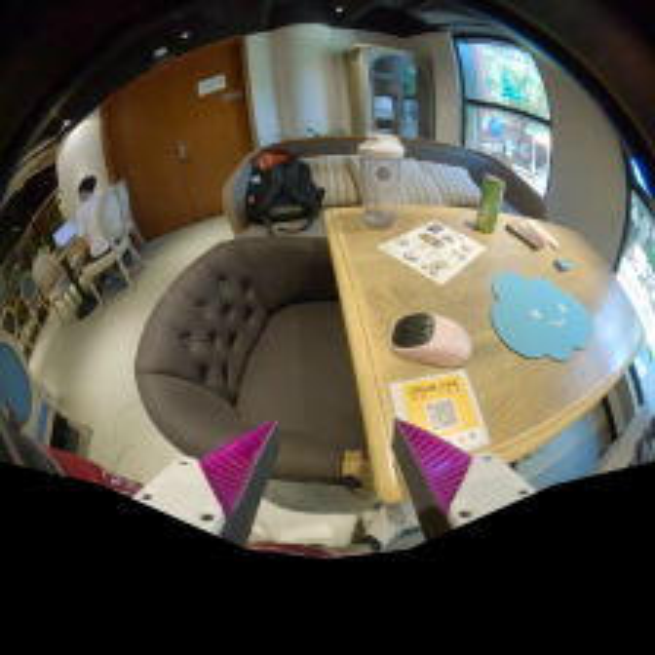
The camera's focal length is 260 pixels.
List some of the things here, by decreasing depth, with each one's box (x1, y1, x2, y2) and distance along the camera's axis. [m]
striped cushion: [301, 155, 360, 208]; 1.247 m
striped cushion: [348, 155, 444, 205]; 1.158 m
striped cushion: [418, 161, 480, 208]; 1.150 m
black backpack: [246, 149, 325, 237]; 1.142 m
brown leather armchair: [135, 237, 366, 485]; 0.682 m
white printed paper: [377, 222, 485, 284]; 0.461 m
green can: [477, 175, 506, 234]; 0.447 m
clear plastic bottle: [357, 132, 404, 228]; 0.404 m
pink computer mouse: [392, 313, 471, 368]; 0.288 m
yellow QR code card: [392, 371, 488, 450]; 0.259 m

